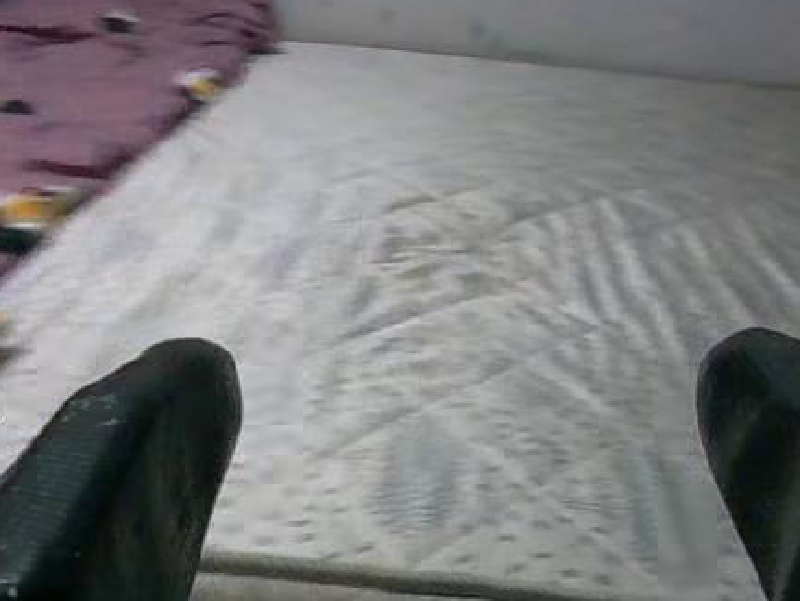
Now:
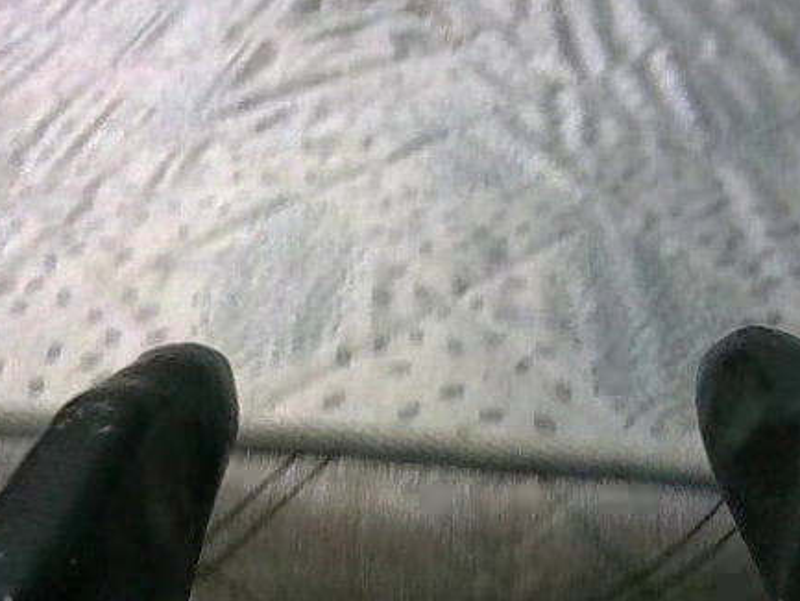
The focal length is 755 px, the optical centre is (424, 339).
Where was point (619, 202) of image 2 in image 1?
[639, 424]
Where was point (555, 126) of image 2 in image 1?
[588, 362]
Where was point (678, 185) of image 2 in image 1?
[678, 413]
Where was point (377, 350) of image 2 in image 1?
[487, 525]
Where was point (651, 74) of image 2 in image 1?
[653, 322]
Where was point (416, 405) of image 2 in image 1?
[519, 565]
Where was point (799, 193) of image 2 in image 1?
hidden
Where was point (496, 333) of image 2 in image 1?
[565, 518]
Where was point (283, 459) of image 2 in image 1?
[434, 599]
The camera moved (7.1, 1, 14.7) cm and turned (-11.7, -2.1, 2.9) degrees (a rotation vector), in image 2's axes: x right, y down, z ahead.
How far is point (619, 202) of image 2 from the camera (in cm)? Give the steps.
In image 1: (639, 424)
Lens distortion: small
Corrected for the turn = (639, 424) rotated by (11.7, 2.1, -2.9) degrees = (669, 258)
Shift in y = 258 - 202 = 56 px
Pixels from centre = 258 - 339 = -81 px
Depth = (focal length · move down - pixels from centre · move ahead) / shift = (755 · 1 - (-81) · 14.7) / 56 = (755 - (-1190.7)) / 56 = 1945.7 / 56 = 34.7 cm
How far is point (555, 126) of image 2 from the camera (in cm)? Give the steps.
In image 1: (588, 362)
Lens distortion: small
Corrected for the turn = (588, 362) rotated by (11.7, 2.1, -2.9) degrees = (617, 197)
Shift in y = 197 - 126 = 71 px
Pixels from centre = 197 - 339 = -142 px
Depth = (focal length · move down - pixels from centre · move ahead) / shift = (755 · 1 - (-142) · 14.7) / 71 = (755 - (-2087.4)) / 71 = 2842.4 / 71 = 40.0 cm
